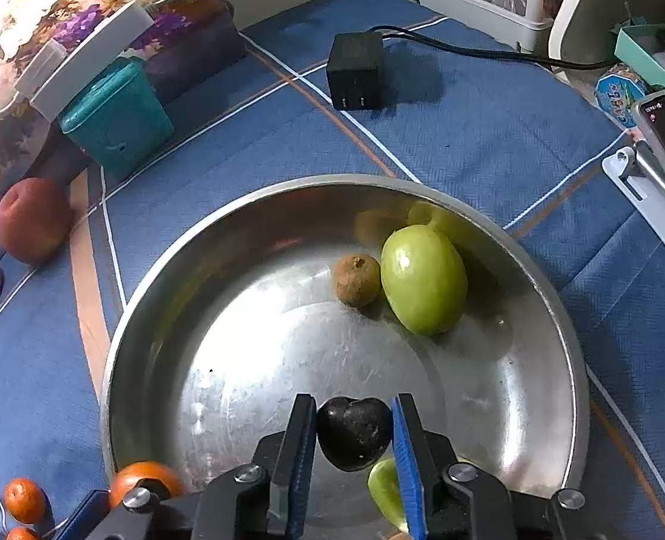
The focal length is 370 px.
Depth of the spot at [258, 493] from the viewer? Roughly 70 millimetres.
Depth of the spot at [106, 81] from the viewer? Roughly 223 millimetres.
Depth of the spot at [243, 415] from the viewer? Roughly 177 millimetres.
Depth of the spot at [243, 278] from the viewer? Roughly 206 millimetres.
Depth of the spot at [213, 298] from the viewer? Roughly 202 millimetres.
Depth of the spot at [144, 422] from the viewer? Roughly 168 millimetres.
